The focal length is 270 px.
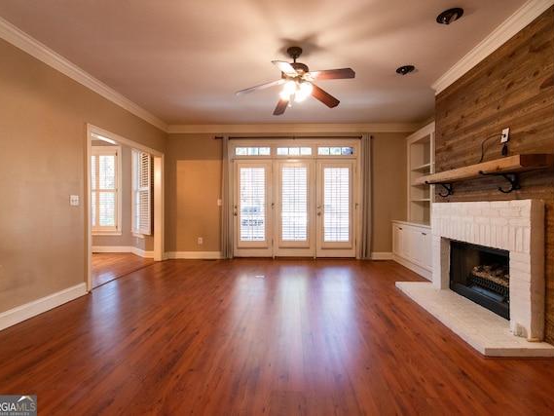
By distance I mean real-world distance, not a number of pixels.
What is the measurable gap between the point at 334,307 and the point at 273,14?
2918mm

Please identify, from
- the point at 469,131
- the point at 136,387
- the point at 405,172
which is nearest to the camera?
the point at 136,387

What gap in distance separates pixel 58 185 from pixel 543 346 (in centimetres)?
480

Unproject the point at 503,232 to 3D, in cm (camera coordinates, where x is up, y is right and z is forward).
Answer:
(-21, 197, 225)

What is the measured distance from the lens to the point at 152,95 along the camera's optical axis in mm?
4145

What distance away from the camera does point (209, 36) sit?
103 inches

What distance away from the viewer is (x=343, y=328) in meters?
2.45

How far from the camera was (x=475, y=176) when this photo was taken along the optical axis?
8.34 feet

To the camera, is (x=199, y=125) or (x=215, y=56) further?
(x=199, y=125)

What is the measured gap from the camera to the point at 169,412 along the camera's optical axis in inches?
57.9

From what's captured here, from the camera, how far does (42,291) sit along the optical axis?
2.92 meters

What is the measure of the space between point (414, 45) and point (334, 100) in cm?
94

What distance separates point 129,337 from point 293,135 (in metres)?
4.46

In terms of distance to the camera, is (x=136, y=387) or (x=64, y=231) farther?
(x=64, y=231)

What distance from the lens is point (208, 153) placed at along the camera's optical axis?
5.72 m

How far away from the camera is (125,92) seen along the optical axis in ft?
13.1

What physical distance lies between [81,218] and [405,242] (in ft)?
16.5

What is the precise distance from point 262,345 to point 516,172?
2580 mm

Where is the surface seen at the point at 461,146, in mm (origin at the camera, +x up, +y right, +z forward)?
(709, 2131, 3024)

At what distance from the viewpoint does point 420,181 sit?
352cm

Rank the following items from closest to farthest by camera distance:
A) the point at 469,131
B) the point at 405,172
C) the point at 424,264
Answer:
the point at 469,131
the point at 424,264
the point at 405,172

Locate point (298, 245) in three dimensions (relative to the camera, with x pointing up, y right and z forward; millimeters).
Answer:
(-795, 458, 5604)

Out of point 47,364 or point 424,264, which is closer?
point 47,364
